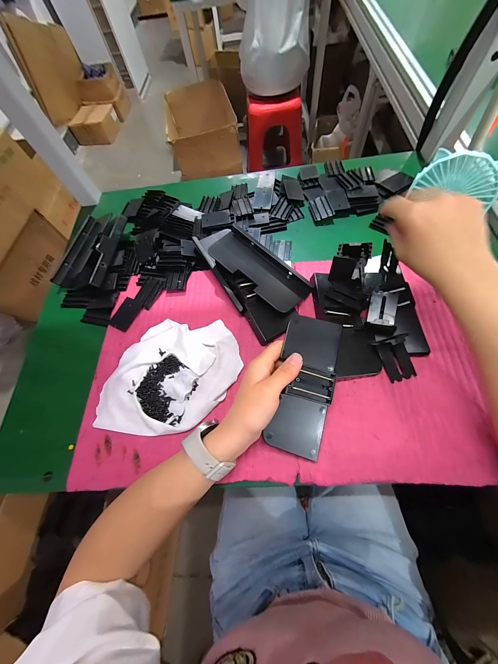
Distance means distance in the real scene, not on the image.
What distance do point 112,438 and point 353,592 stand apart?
0.409 meters

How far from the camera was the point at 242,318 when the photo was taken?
378 millimetres

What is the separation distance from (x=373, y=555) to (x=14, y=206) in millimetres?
1686

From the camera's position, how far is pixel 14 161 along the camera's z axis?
99.9cm

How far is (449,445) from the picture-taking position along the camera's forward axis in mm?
279

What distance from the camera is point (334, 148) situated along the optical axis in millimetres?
1373

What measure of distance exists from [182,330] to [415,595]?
0.553 metres

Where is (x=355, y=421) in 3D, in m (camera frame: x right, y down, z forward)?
(0.134, 0.112, 0.297)

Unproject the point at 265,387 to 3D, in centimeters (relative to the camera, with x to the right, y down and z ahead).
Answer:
(1.7, 5.7, 24.3)

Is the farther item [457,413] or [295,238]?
[295,238]

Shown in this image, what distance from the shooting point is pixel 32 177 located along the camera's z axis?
3.711 feet

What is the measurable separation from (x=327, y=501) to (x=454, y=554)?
21.48 inches

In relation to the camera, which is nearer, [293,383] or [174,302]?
[293,383]

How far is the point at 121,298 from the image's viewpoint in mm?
416

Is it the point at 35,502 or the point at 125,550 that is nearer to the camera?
the point at 125,550

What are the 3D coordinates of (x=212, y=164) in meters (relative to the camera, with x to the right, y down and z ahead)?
(-0.194, -0.899, 1.268)

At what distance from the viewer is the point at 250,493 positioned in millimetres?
472

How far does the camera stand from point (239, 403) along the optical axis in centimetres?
25.7

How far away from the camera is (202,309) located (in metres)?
0.393

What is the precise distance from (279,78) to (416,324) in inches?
58.84

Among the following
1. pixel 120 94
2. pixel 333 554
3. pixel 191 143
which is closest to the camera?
pixel 333 554

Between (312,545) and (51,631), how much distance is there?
13.86 inches

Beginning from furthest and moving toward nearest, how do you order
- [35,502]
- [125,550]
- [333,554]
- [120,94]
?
[120,94], [35,502], [333,554], [125,550]
